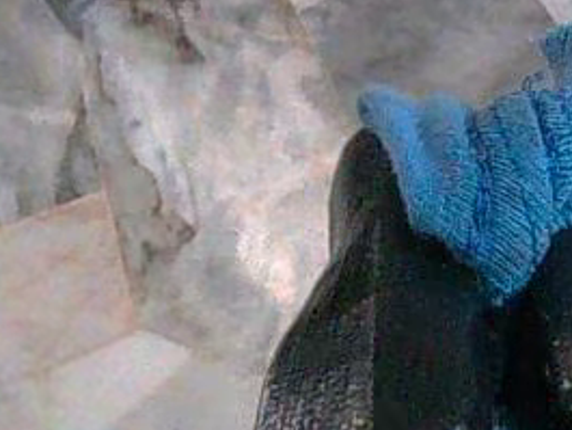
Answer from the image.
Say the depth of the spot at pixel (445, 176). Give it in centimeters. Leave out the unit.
7

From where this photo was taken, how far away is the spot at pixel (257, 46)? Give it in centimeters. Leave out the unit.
107

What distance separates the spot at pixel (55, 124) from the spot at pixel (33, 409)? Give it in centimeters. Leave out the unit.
33

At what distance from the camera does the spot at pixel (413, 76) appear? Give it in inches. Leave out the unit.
40

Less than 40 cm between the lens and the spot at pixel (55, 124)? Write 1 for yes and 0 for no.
0

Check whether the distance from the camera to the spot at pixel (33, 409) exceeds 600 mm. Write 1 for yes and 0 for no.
1

